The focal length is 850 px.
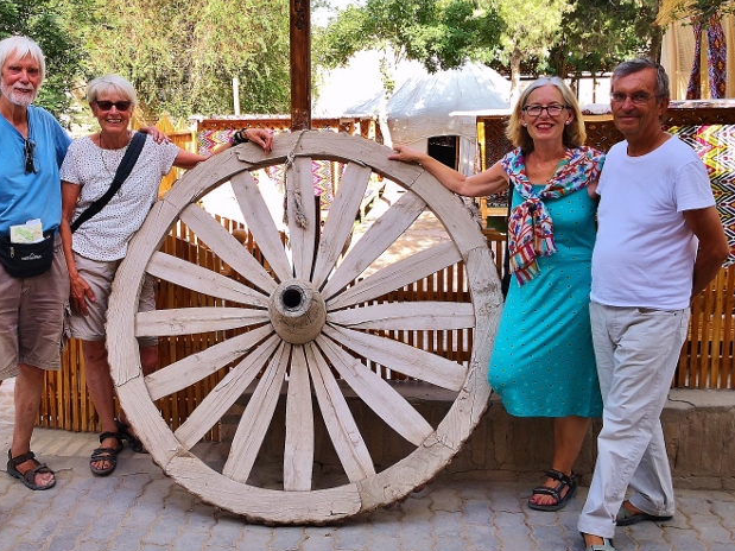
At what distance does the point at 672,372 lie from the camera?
3.02 metres

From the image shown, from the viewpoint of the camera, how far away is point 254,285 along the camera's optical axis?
3.76 metres

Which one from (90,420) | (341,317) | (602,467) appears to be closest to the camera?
(602,467)

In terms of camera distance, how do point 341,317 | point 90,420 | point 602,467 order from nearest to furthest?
point 602,467, point 341,317, point 90,420

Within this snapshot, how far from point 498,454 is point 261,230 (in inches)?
55.9

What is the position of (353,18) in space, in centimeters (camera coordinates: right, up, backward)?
(-43, 766, -2552)

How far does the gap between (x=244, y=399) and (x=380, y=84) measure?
20.0 m

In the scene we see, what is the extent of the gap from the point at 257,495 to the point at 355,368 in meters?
0.65

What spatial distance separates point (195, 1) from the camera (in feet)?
69.6

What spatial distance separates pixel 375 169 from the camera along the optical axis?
3.53 metres

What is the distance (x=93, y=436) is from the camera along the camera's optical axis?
4252 millimetres

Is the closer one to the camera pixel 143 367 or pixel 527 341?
pixel 527 341

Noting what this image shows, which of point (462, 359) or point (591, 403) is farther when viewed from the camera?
point (462, 359)

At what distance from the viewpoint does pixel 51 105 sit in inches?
516

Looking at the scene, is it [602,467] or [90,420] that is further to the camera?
[90,420]

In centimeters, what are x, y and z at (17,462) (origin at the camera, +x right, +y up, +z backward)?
(-154, -82, -368)

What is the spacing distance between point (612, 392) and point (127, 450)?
2258 mm

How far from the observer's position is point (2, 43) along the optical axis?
10.5ft

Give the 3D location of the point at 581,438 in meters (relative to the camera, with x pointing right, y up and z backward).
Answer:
(0.84, -0.65, -3.39)

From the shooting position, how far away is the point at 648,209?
9.44ft

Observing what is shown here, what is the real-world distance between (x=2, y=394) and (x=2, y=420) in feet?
2.46

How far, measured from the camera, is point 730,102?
5.98 metres

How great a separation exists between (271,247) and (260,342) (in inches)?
17.3
